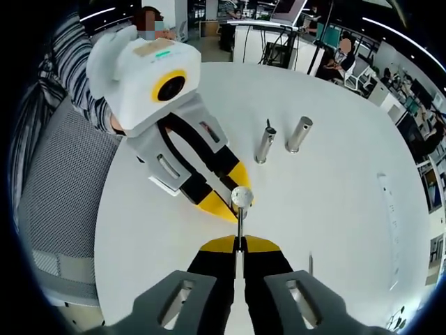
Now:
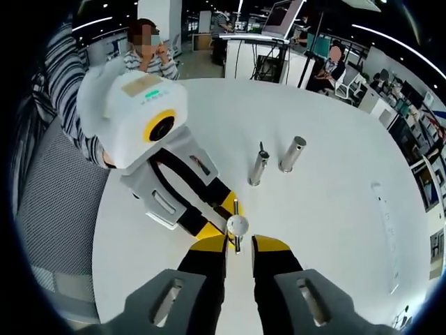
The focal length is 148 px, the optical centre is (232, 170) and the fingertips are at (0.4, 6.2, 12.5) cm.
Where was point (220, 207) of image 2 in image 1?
[227, 177]
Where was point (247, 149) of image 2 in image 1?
[255, 130]
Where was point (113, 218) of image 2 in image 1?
[118, 191]
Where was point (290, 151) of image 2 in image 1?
[296, 132]
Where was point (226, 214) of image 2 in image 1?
[231, 185]
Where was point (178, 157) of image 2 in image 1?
[187, 122]
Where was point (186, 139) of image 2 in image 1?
[196, 105]
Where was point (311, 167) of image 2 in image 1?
[318, 149]
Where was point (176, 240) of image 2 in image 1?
[179, 211]
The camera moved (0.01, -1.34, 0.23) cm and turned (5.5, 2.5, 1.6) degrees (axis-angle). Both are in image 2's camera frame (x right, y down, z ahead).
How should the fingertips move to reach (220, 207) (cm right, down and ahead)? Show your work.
Same point in image 1: (227, 177)
Lens distortion: too large to triangulate
Estimated depth ≈ 14.4 cm
Right of the camera = (x − centre x) × depth / focal length = (220 − 232) × 14.4 / 148 = -1.2 cm
Down from the camera = (y − centre y) × depth / focal length = (207 − 170) × 14.4 / 148 = 3.6 cm
Offset = (right, down, depth) − fingertips = (-1.2, 3.6, 14.4) − (0.4, 6.2, 12.5) = (-1.6, -2.6, 1.9) cm
Between the fingers? no
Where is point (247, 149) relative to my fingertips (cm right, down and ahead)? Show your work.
Same point in image 1: (255, 130)
Lens distortion: small
With the camera's turn undone = (255, 130) rotated by (-5.5, -2.5, -1.6) degrees = (247, 145)
Disparity in y = 145 − 149 = -4 px, too small to triangulate
Estimated depth ≈ 25.5 cm
Right of the camera = (x − centre x) × depth / focal length = (247 − 232) × 25.5 / 148 = 2.6 cm
Down from the camera = (y − centre y) × depth / focal length = (149 − 170) × 25.5 / 148 = -3.6 cm
Offset = (right, down, depth) − fingertips = (2.6, -3.6, 25.5) − (0.4, 6.2, 12.5) = (2.2, -9.8, 13.0) cm
Between the fingers? no
